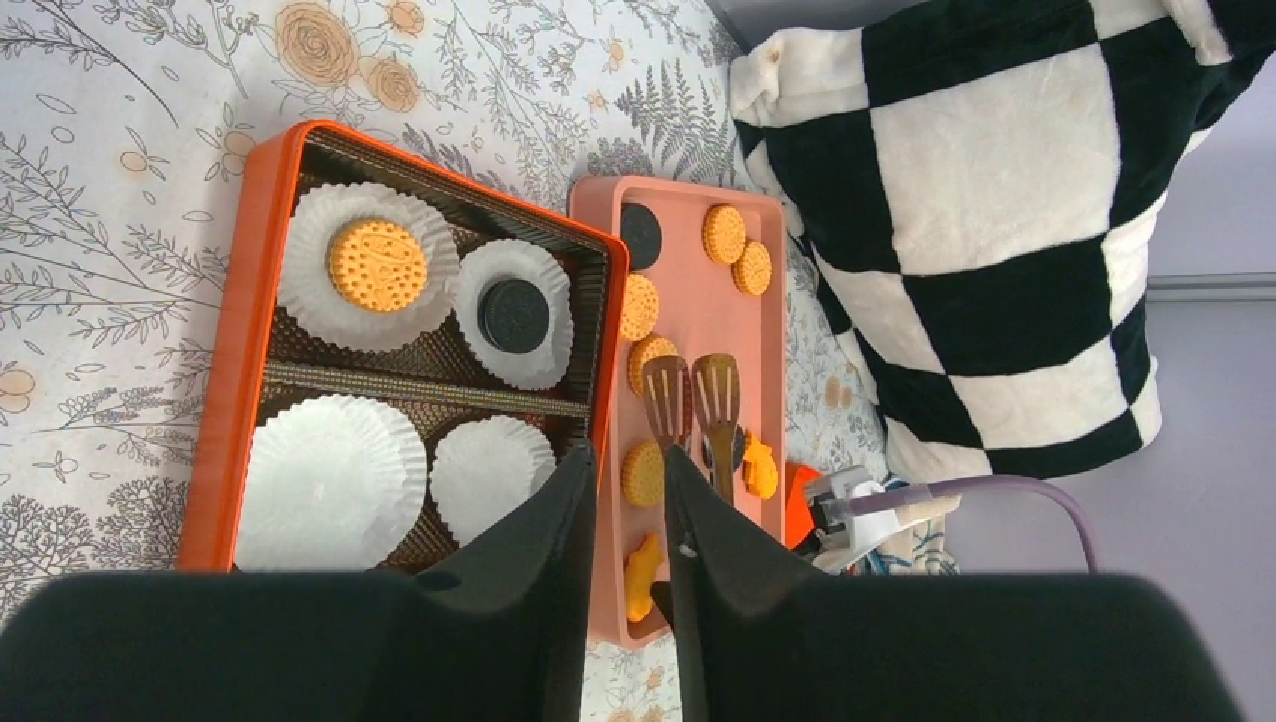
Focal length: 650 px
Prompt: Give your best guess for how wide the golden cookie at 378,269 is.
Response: 4.8 centimetres.

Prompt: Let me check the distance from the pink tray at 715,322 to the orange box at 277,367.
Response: 35.4 centimetres.

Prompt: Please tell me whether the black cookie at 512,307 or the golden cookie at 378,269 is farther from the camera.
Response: The black cookie.

